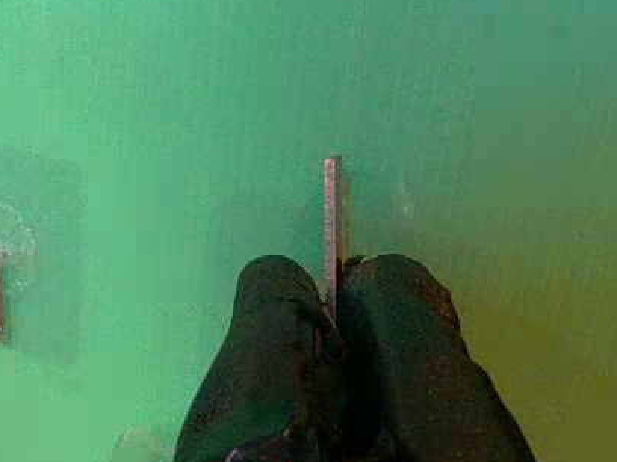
Can you tell how far the spot at (292, 3) is from the camera? Give it in inches. Return JSON.
=> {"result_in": 4.2}
Is the spot at (341, 97) less than 2 inches out from the lens? Return JSON.
=> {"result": false}
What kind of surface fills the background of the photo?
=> A plain green surface
Please report the distance between the lens and the spot near (330, 224). Give it in inches. Return JSON.
=> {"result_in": 4.4}
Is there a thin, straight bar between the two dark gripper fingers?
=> Yes, a thin, straight bar sits between the two dark fingers.
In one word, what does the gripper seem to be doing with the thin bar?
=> Grasping
Need the farther of the spot at (89, 197) and the spot at (359, 97) from the camera. Return JSON.
=> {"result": "spot at (89, 197)"}
